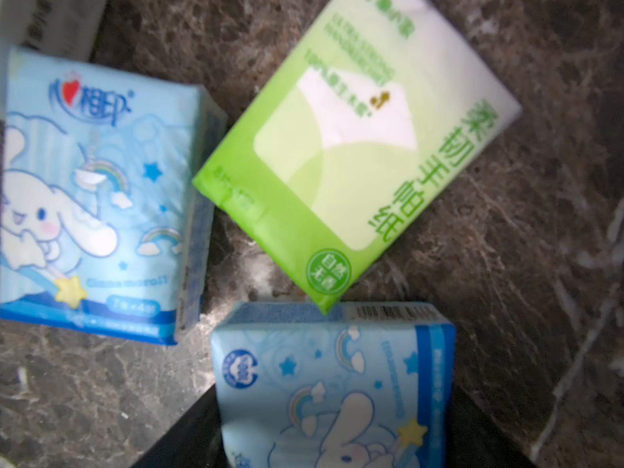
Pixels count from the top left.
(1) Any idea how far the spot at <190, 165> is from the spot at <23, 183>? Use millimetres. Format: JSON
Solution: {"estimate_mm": 46}
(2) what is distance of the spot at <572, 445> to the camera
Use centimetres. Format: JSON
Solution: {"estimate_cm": 9.5}
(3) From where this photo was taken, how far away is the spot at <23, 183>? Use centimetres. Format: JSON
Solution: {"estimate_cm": 8.0}
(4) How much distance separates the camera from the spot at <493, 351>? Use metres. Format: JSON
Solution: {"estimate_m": 0.095}
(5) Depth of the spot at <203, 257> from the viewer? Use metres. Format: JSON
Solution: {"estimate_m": 0.098}
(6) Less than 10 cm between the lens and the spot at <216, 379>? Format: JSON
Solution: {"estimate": true}
